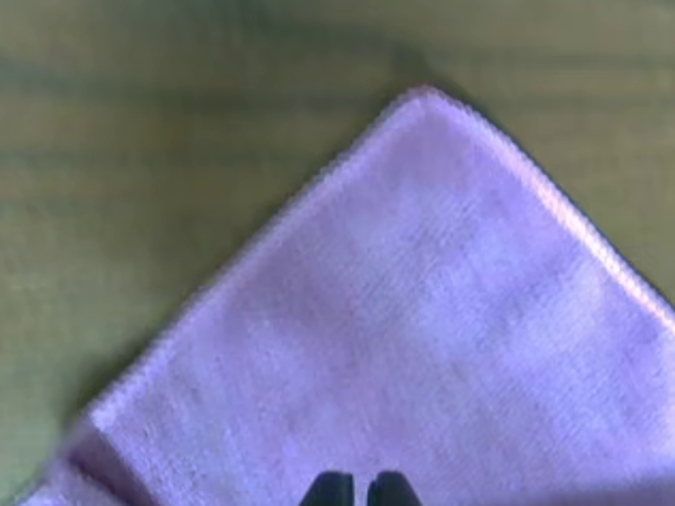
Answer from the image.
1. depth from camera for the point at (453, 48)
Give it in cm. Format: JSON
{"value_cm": 19.3}
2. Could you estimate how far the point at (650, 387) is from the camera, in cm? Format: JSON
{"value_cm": 19.3}
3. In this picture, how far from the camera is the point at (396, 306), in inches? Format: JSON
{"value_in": 7.3}
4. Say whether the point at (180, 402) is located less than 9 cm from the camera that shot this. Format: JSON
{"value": false}
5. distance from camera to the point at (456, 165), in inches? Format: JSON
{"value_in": 7.5}
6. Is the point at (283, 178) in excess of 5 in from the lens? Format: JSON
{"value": true}
